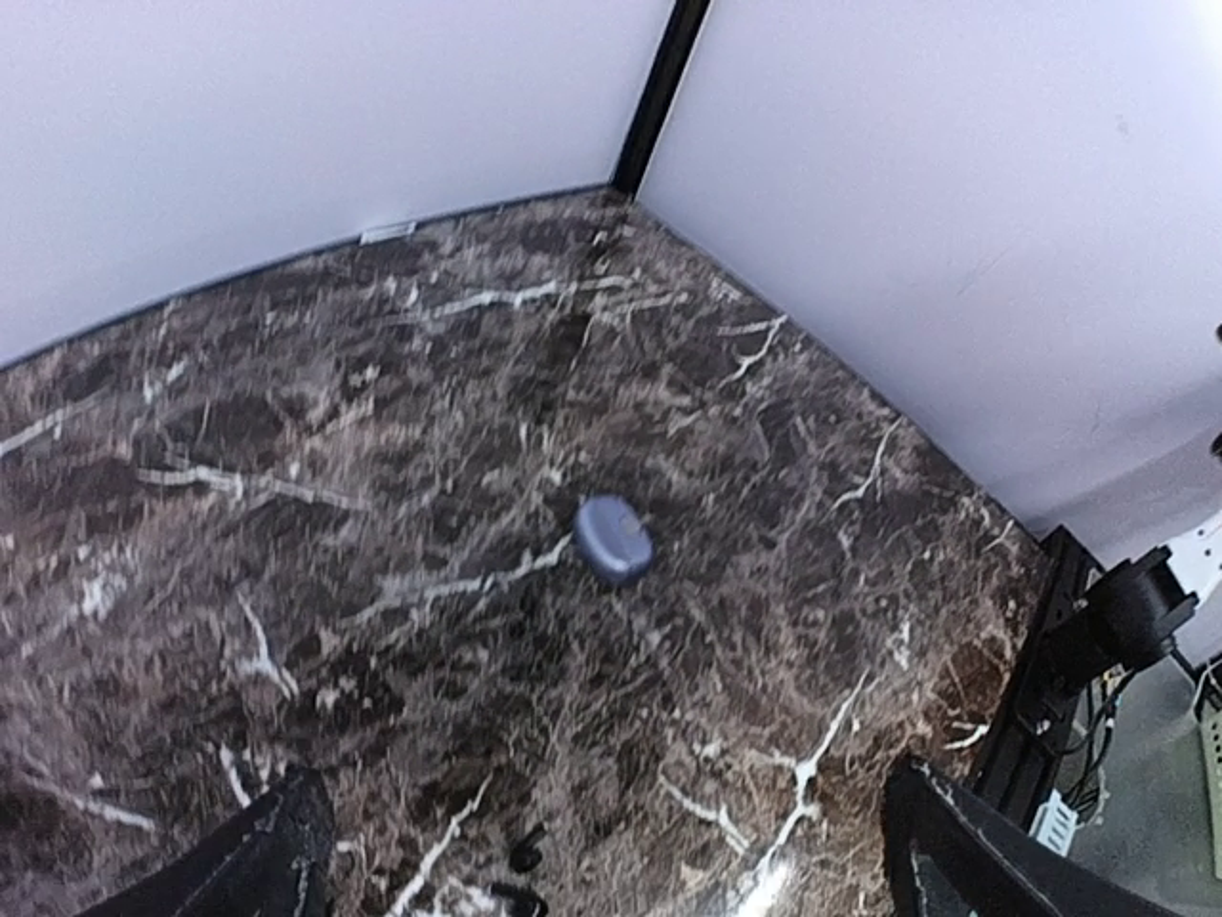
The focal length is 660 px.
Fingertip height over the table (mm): 256
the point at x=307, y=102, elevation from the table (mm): 142
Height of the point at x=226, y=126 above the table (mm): 134
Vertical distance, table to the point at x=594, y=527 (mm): 24
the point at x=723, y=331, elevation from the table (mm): 0
